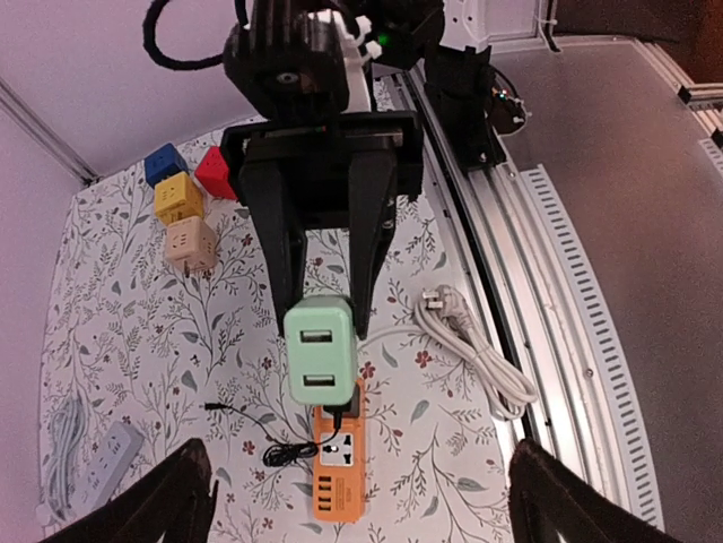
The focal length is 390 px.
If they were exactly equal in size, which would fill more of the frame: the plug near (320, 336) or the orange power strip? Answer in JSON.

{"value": "the plug"}

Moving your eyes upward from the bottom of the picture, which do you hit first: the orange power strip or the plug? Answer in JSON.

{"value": "the orange power strip"}

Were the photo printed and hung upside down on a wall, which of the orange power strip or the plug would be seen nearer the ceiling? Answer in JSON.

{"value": "the orange power strip"}

